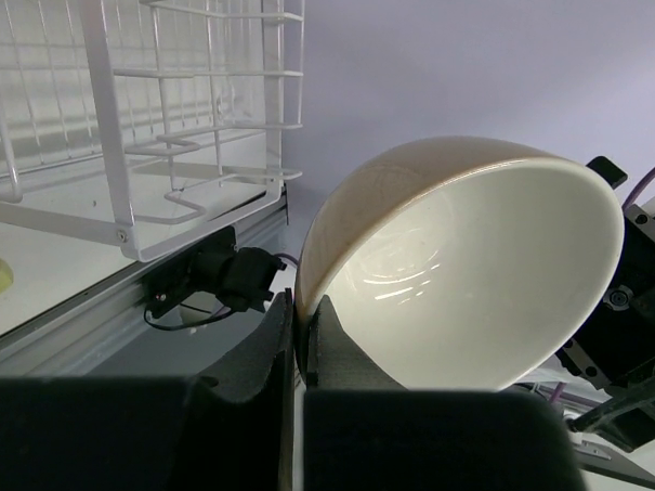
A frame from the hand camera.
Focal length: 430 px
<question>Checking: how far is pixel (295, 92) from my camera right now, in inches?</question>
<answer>31in</answer>
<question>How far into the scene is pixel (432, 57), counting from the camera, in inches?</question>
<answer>26in</answer>
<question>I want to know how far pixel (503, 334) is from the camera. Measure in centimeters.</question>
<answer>18cm</answer>
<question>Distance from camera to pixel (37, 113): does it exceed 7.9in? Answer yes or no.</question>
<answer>yes</answer>
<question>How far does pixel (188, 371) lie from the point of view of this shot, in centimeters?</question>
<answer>70cm</answer>
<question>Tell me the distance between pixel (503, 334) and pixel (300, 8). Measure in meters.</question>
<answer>0.70m</answer>
